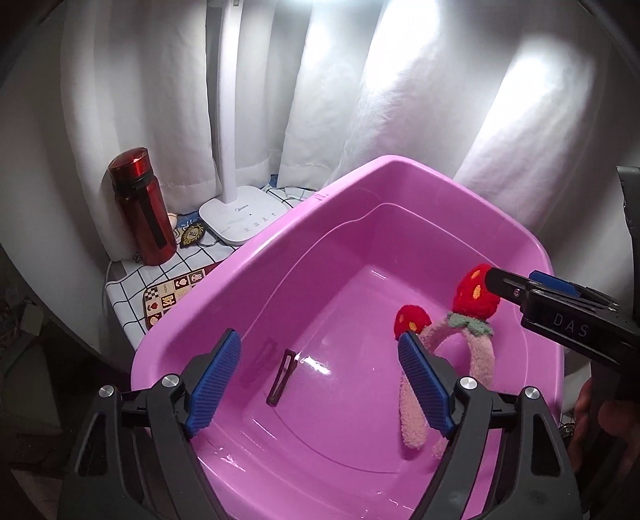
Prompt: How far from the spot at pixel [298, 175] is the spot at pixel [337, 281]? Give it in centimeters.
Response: 27.5

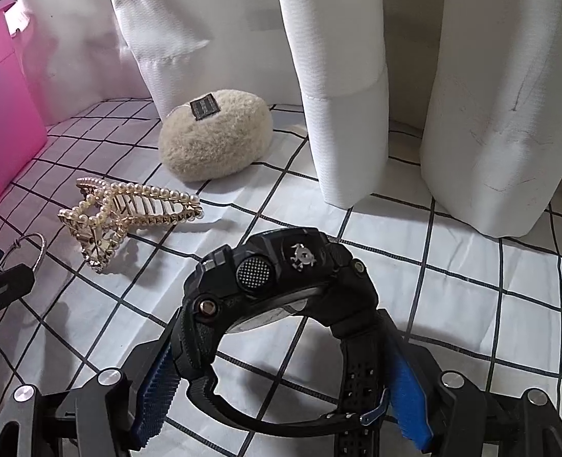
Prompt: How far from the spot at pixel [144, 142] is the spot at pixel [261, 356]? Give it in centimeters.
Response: 20.8

